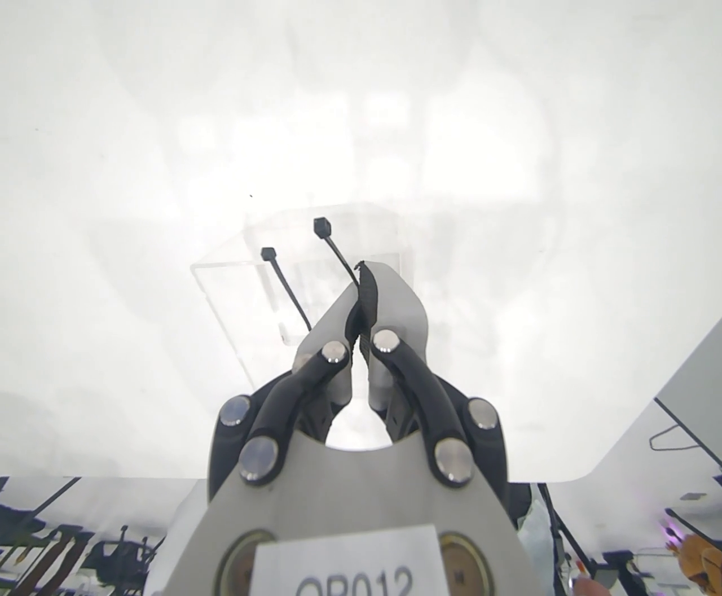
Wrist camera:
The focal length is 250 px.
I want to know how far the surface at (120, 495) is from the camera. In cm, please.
205.5
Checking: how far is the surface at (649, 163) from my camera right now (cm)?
11.3
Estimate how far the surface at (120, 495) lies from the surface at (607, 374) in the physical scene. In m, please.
3.416
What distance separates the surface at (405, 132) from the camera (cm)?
11.0
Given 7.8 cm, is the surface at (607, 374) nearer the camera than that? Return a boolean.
false
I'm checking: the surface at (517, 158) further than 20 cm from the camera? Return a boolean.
false
